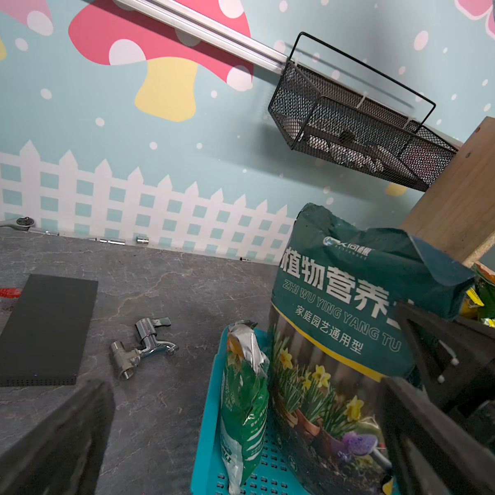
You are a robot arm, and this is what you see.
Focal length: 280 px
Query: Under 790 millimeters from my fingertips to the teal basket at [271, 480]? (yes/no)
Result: yes
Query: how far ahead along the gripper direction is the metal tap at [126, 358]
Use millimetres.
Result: 229 millimeters
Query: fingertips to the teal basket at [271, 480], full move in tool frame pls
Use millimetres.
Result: right 41 millimeters, down 331 millimeters, forward 125 millimeters
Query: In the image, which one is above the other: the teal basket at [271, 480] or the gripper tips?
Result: the gripper tips
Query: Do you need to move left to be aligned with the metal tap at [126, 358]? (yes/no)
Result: yes
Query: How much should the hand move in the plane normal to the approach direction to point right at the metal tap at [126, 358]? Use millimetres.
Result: left 168 millimeters, down 241 millimeters
